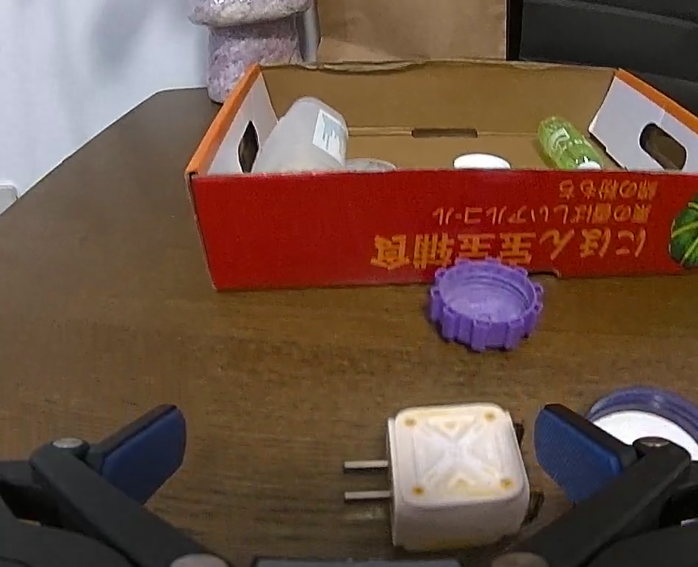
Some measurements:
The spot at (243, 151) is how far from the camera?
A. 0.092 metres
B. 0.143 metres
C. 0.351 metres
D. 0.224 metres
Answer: C.
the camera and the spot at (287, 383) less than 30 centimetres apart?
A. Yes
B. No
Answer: A.
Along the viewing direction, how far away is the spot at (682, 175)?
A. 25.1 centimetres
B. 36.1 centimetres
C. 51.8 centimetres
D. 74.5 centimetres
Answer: A.
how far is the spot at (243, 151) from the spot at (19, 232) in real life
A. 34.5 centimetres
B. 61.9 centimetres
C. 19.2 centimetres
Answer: C.
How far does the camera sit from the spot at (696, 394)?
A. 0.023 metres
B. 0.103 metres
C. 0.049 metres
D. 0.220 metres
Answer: D.
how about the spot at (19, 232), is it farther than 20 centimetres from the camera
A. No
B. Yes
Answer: B.
